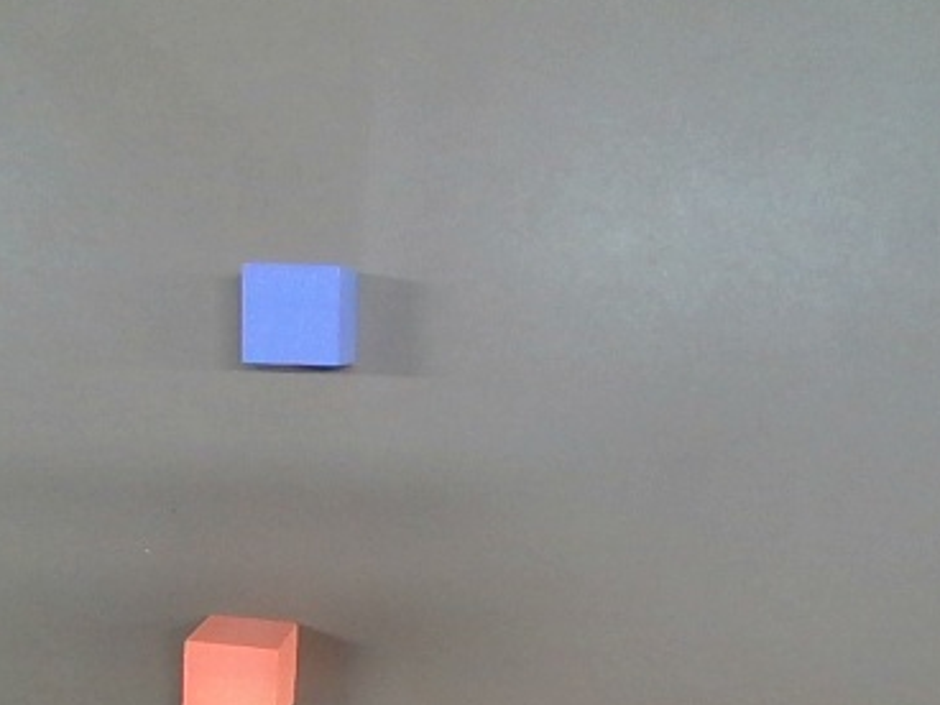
How wide do my fingers need to spread to hold the small sky-blue matte foam cube (cm)? Answer: 6.8 centimeters
If I drew a straight line from the small sky-blue matte foam cube at (297, 305) to the orange block at (241, 657), how long would it be (cm)? Answer: 22.7 centimeters
camera to the orange block distance pls
(in cm) Answer: 63.4 centimeters
